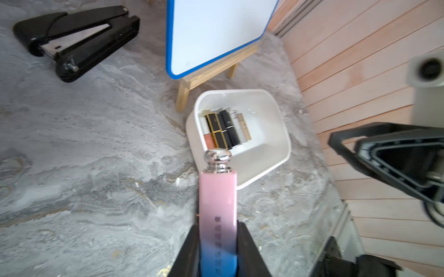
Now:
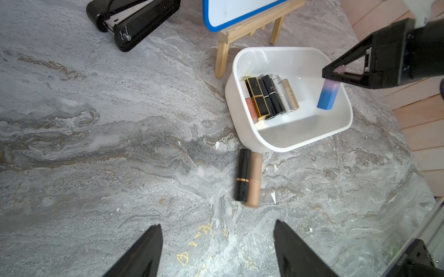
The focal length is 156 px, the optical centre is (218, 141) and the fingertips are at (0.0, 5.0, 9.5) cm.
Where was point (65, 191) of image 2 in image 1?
out of view
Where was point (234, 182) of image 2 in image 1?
[194, 218]
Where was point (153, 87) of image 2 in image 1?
[106, 123]
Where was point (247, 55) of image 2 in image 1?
[208, 97]
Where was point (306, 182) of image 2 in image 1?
[256, 205]
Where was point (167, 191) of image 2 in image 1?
[122, 241]
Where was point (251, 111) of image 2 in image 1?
[209, 147]
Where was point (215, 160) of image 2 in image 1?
[176, 198]
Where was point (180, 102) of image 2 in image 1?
[137, 139]
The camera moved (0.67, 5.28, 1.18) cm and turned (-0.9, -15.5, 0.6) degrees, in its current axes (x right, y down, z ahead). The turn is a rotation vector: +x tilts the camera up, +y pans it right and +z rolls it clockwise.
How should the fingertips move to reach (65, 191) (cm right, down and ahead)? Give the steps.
Same point in image 1: out of view, so can't triangulate
Estimated depth ≈ 17.7 cm
Right of the camera ≈ -17.4 cm
Down from the camera ≈ 5.3 cm
From the fingertips = (right, down, depth) − fingertips = (-17.4, 5.3, 17.7) − (0.0, 5.0, 9.5) = (-17.4, 0.3, 8.2) cm
Between the fingers? no
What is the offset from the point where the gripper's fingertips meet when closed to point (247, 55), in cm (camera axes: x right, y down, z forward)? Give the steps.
Same point in image 1: (208, 97)
Lens distortion: small
Corrected for the turn = (208, 97) rotated by (0.9, 15.5, -0.6) degrees = (250, 93)
Disparity in y = 93 − 55 = 38 px
Pixels from centre = 93 − 141 = -48 px
Depth = (focal length × move down − pixels from centre × move ahead) ÷ disparity = (156 × 5.28 − (-48) × 1.18) ÷ 38 = (823.68 − (-56.64)) ÷ 38 = 880.32 ÷ 38 = 23.2 cm
Right of the camera ≈ 4.4 cm
Down from the camera ≈ -12.1 cm
From the fingertips = (right, down, depth) − fingertips = (4.4, -12.1, 23.2) − (0.0, 5.0, 9.5) = (4.4, -17.1, 13.7) cm
Between the fingers? no
